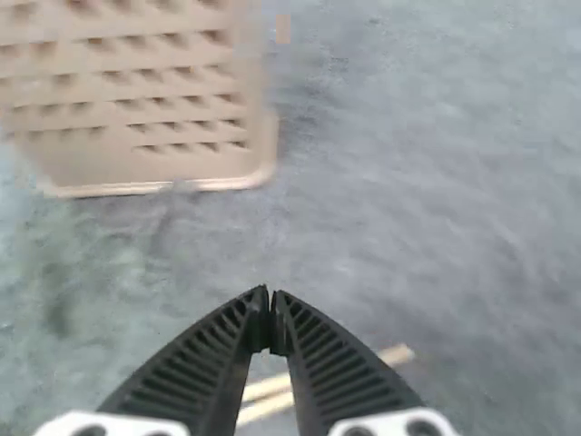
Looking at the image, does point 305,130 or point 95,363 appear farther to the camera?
point 305,130

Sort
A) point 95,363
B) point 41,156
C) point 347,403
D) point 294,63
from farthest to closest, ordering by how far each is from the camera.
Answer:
point 294,63
point 41,156
point 95,363
point 347,403

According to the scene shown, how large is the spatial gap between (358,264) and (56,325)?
0.149 meters

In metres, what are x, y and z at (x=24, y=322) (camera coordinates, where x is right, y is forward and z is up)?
(-0.134, 0.200, -0.051)

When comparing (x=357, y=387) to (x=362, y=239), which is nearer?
(x=357, y=387)

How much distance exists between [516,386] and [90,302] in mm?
199

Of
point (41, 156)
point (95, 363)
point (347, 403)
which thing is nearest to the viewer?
point (347, 403)

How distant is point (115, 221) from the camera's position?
225 millimetres

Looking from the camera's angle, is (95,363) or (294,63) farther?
(294,63)

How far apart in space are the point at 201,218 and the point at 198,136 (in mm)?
44

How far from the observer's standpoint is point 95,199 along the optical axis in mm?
234

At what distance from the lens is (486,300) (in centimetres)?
19.0

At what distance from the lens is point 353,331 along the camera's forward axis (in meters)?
0.186

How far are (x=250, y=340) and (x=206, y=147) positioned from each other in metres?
0.141

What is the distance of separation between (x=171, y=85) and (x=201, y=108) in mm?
18

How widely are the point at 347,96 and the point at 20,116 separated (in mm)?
183

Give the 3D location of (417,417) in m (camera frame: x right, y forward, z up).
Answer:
(0.022, 0.077, -0.037)

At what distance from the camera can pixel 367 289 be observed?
0.195m

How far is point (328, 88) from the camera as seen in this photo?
273 millimetres

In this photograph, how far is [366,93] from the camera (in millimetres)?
268

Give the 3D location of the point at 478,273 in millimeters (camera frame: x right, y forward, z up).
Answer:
(86, 196, -26)

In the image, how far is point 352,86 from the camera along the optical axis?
273 millimetres

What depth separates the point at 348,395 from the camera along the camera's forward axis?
86 millimetres
